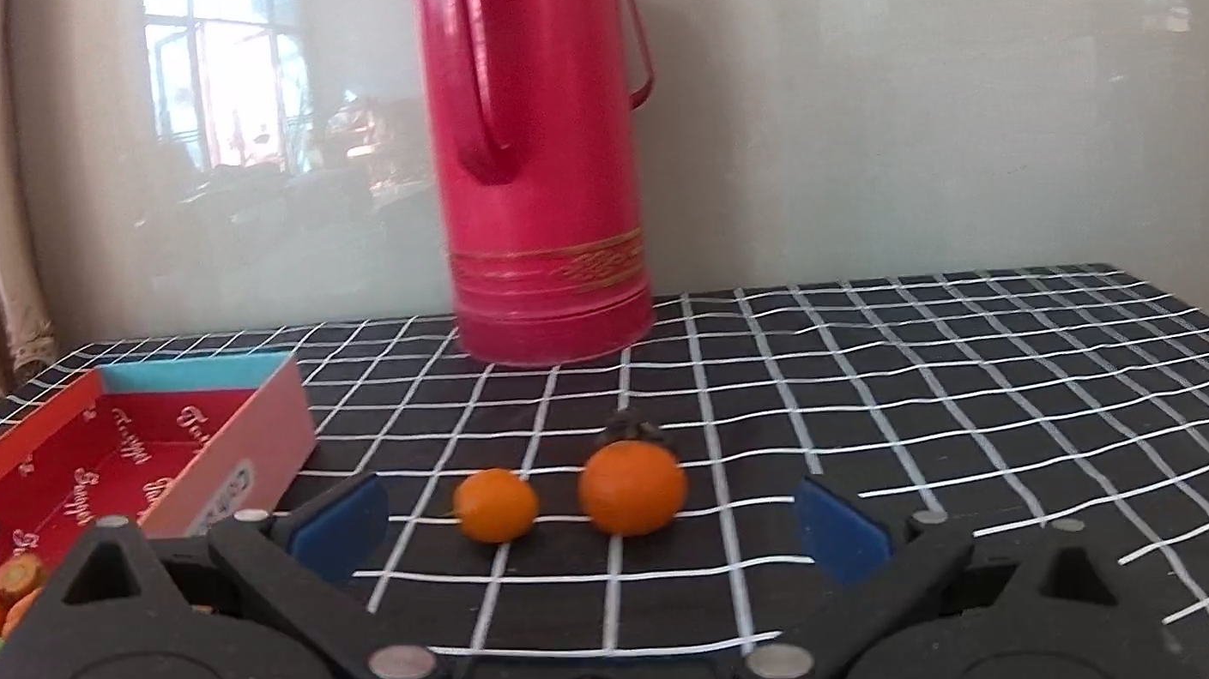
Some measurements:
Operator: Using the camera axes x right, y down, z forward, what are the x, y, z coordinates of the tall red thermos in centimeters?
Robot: [-3.3, -12.2, 36.7]
